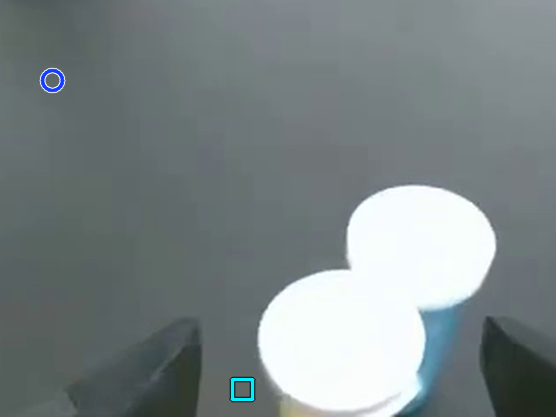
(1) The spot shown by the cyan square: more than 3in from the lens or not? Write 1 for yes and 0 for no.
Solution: 1
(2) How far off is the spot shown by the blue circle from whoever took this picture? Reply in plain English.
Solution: The depth of the spot shown by the blue circle is 10.3in.
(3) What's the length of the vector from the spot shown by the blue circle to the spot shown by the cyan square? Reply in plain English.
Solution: The distance from the spot shown by the blue circle to the spot shown by the cyan square is 6.9in.
